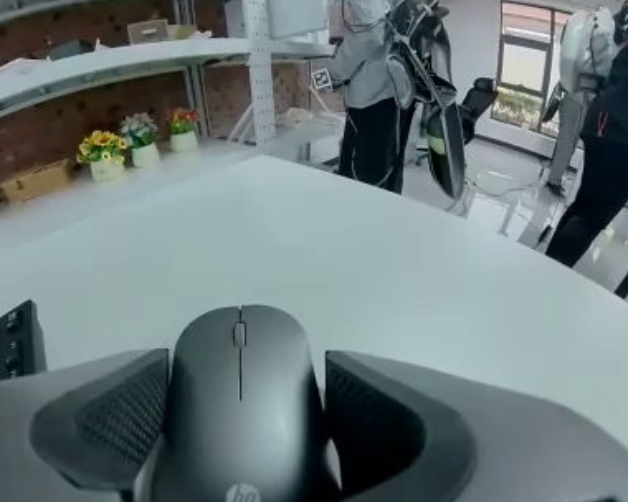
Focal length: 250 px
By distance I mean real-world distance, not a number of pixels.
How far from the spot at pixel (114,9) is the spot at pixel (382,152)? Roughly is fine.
142 cm

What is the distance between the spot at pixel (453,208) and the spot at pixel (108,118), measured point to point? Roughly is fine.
244 cm

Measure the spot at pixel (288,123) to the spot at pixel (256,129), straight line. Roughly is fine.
44 cm

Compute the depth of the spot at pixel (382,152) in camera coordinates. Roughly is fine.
94 cm

